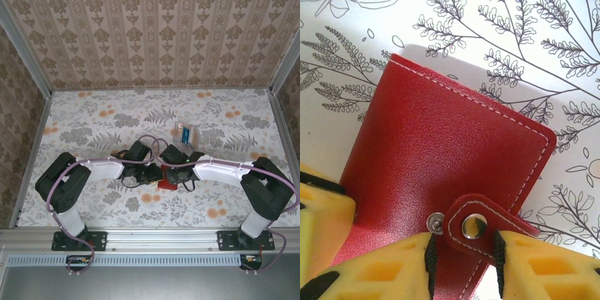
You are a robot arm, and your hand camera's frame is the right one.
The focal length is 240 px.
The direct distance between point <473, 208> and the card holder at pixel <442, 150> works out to 1.0 in.
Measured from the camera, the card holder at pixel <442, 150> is 3.7 in away.
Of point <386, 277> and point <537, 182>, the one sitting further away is point <537, 182>.
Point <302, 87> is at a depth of 4.7 in.
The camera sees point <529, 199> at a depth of 4.4 in.
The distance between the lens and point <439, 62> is 4.3 in.
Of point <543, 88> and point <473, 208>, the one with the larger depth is point <543, 88>.
